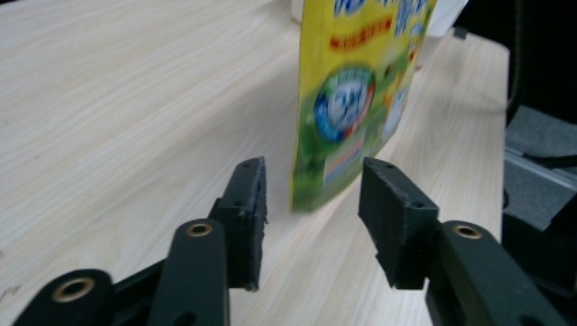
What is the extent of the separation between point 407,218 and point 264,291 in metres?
0.142

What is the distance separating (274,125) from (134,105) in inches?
5.30

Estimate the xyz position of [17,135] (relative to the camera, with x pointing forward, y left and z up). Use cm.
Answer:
(23.8, 22.0, 2.3)

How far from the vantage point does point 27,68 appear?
29.2cm

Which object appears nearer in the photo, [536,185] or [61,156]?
[61,156]

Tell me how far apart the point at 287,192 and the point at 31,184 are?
7.40 inches

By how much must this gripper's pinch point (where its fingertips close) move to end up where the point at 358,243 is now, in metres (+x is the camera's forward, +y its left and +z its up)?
(0.107, -0.043, -0.053)

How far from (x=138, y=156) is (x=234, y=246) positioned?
201 mm

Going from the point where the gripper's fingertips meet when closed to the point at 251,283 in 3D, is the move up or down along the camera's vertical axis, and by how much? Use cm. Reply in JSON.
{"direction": "down", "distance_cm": 2.5}

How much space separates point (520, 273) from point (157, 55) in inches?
14.73

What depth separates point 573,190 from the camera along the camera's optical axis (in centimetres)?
127.8

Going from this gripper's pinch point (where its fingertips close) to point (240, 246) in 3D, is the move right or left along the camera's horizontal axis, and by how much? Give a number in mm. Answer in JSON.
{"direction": "left", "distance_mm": 22}

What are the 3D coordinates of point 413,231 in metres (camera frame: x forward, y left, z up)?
(0.074, -0.031, -0.017)

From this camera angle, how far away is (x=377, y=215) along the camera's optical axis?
0.090 metres

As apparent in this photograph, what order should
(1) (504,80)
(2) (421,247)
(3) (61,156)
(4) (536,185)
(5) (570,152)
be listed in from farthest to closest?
(5) (570,152) > (4) (536,185) > (1) (504,80) > (3) (61,156) > (2) (421,247)

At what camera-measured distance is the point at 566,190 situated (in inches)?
50.12

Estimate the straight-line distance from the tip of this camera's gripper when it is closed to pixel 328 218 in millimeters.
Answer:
126

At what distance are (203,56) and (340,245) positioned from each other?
269 mm

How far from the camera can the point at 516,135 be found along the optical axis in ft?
4.804

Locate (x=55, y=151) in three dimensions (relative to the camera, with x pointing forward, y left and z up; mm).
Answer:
(233, 186, 9)

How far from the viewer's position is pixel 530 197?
1218 millimetres

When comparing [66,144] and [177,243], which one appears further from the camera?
[66,144]

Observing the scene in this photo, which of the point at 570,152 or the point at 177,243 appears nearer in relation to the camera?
the point at 177,243

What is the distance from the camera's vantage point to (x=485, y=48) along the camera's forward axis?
0.489 meters

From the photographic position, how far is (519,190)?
123.6 cm

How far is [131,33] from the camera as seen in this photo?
14.22 inches

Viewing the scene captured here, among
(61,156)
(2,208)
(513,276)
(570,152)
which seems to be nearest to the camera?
(513,276)
